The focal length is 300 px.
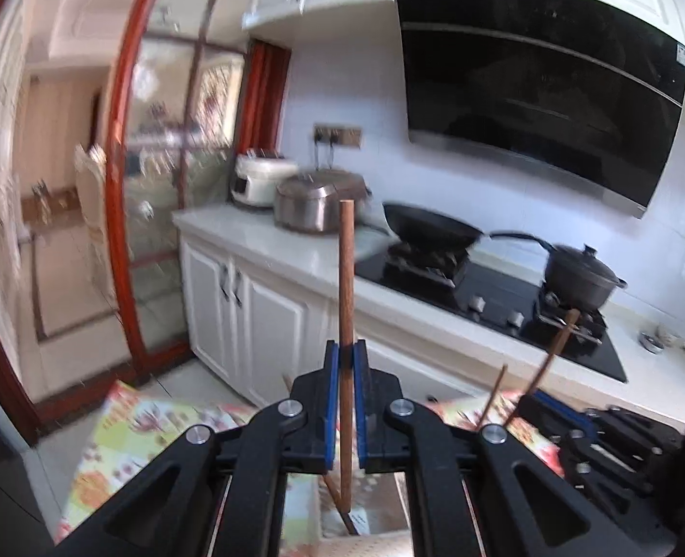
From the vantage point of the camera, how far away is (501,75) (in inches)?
24.36

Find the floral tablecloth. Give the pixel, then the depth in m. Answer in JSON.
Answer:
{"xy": [121, 438], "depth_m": 0.304}

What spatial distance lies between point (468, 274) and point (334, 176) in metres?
0.548

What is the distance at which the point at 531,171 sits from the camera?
85.2cm

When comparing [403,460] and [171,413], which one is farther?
[171,413]

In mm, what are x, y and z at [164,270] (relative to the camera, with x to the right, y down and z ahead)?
(-858, -38, 1259)

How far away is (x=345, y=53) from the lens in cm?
107.7

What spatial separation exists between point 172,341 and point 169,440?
1.254 metres

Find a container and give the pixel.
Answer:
(377, 505)

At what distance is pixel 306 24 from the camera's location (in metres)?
0.868

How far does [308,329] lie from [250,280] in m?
0.247

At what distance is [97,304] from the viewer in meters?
1.645

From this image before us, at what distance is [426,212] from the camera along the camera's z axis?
896 millimetres

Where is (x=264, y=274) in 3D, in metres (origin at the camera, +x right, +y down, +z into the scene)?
(-0.228, -0.011, 0.852)

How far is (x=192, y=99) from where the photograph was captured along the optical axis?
1.045m

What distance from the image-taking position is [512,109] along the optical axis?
0.678 m

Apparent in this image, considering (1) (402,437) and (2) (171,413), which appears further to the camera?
(2) (171,413)

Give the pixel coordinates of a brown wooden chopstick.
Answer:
(345,273)

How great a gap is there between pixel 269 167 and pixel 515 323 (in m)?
1.024

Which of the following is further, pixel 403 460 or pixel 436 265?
pixel 436 265
